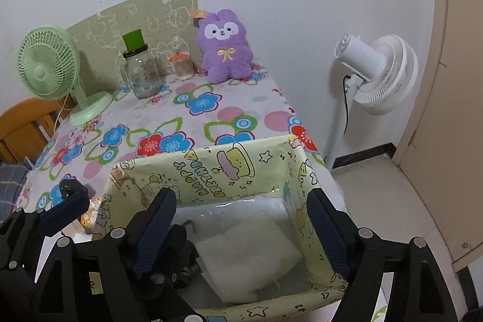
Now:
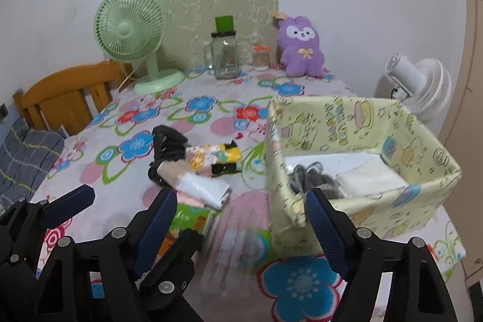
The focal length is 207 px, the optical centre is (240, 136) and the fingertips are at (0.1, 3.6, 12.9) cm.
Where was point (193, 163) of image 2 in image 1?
[83, 221]
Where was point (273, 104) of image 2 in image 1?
[116, 171]
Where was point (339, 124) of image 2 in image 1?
[204, 179]
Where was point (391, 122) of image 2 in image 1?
[287, 164]
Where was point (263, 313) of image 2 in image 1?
out of view
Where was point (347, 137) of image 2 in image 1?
[222, 190]
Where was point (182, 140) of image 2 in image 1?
[82, 192]
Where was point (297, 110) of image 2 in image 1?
[145, 172]
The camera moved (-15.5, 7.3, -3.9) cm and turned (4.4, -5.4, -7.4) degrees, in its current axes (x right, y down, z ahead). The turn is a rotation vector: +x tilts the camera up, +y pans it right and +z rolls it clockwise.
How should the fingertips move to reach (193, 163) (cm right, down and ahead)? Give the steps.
Match in image 1: (83, 221)
Lens distortion: too large to triangulate
Depth ≈ 26.1 cm
Right of the camera ≈ -6.1 cm
Down from the camera ≈ 3.4 cm
Offset = (right, down, depth) − fingertips = (-6.1, 3.4, 26.1) − (0.1, 3.6, 12.9) = (-6.2, -0.2, 13.2) cm
Would closing now pinch that exact spot? no
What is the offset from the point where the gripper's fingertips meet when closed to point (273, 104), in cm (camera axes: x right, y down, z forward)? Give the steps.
Match in image 1: (116, 171)
Lens distortion: too large to triangulate
Depth ≈ 23.2 cm
Right of the camera = (x − centre x) × depth / focal length = (273 − 240) × 23.2 / 207 = 3.7 cm
Down from the camera = (y − centre y) × depth / focal length = (104 − 136) × 23.2 / 207 = -3.6 cm
Offset = (right, down, depth) − fingertips = (3.7, -3.6, 23.2) − (0.1, 3.6, 12.9) = (3.6, -7.2, 10.3) cm
Would closing now pinch that exact spot? no
